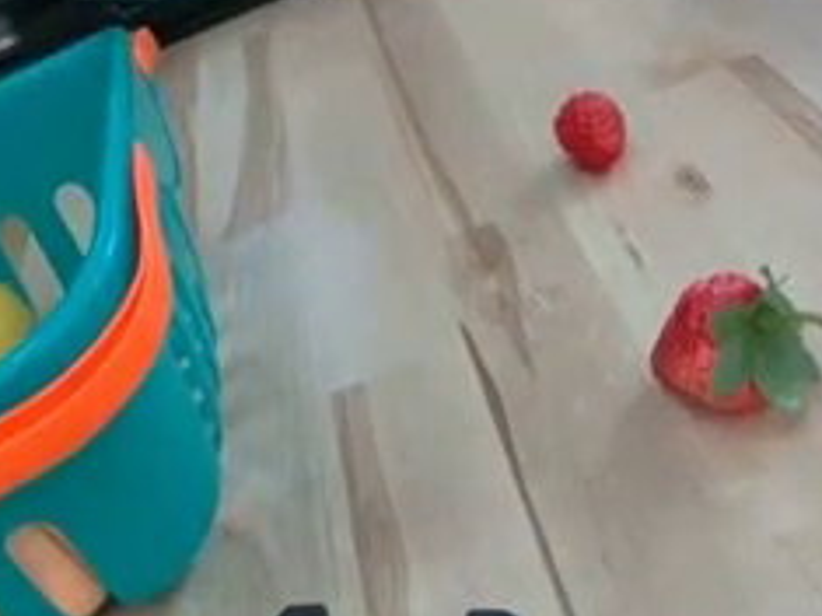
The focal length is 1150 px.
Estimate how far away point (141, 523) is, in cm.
28.0
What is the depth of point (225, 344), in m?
0.399
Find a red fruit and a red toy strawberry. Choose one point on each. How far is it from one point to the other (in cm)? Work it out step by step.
Red fruit: pixel (589, 120), depth: about 38.5 cm
Red toy strawberry: pixel (729, 362), depth: about 26.7 cm
Difference across the image: about 9.2 cm
Depth difference = 38.5 - 26.7 = 11.8 cm
Total distance = sqrt(difference across the image^2 + depth difference^2) = sqrt(9.2^2 + 11.8^2) = 15.0 cm
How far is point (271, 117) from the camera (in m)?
0.543
